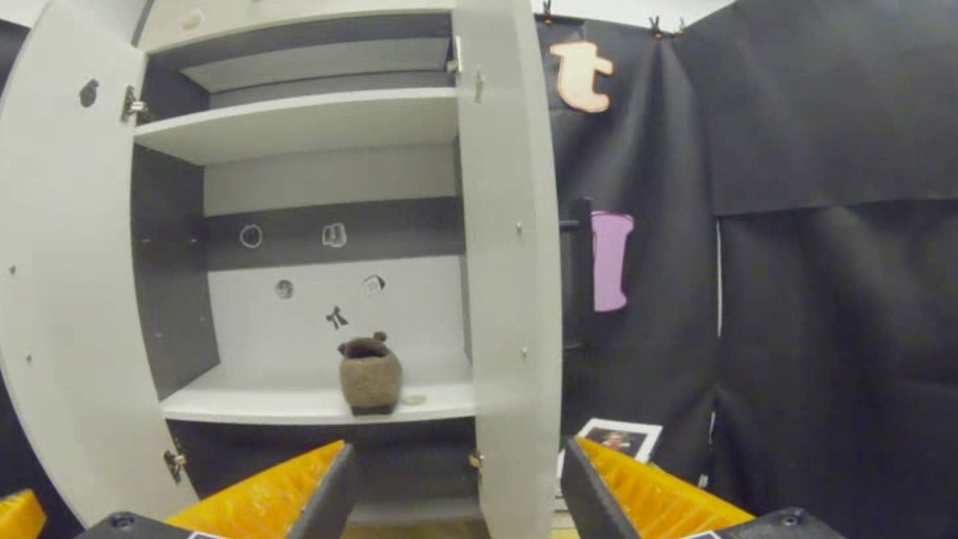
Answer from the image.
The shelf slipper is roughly 8.3 cm across.
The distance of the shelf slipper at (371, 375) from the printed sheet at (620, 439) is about 57.2 cm.
